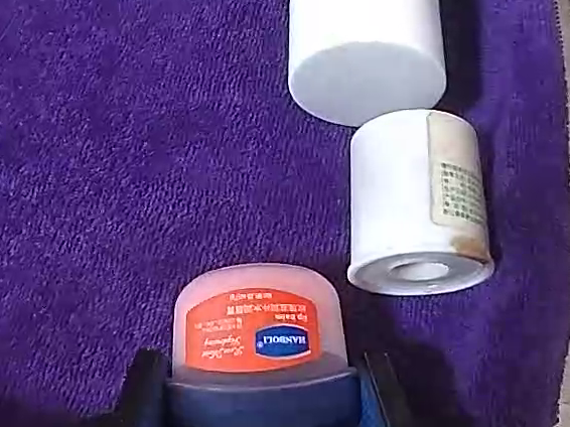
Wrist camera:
I'd like to know the width of the white bottle located at 421,204. I need it in cm. Answer in JSON.
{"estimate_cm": 2.7}
How much length does the white bottle located at 421,204 have? I need it in cm. Answer in JSON.
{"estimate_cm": 3.8}
Now find how far the white bottle located at 421,204 is from the purple towel located at 6,94. I need it in cm. Answer in JSON.
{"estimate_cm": 11.6}
